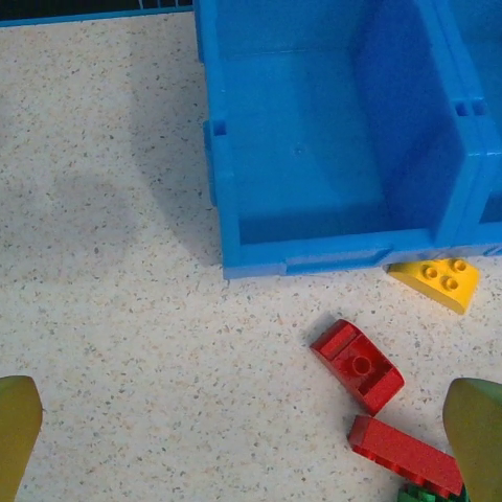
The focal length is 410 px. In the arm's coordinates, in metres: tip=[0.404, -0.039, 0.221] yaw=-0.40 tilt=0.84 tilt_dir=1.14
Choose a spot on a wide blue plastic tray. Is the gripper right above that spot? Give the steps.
Wide blue plastic tray: at (318, 249)
Where the gripper would land: (231, 403)
Offset right in the image ~ 0.056 m
Offset up in the image ~ 0.094 m
Image right, in the arm's axes = (cos(yaw), sin(yaw)) = (cos(-0.40), sin(-0.40)) = (0.921, -0.389)
Image up, in the arm's axes = (-sin(yaw), cos(yaw)) = (0.389, 0.921)
Move = offset right * image right + offset up * image up = 0.056 * (0.921, -0.389) + 0.094 * (0.389, 0.921) = (0.088, 0.065) m
Goal = tip + move = (0.404, -0.039) + (0.088, 0.065) = (0.492, 0.026) m
Length of the move = sqrt(0.088**2 + 0.065**2) = 0.109 m
Lined up (within 0.02 m)? 0.109 >= 0.02, so no
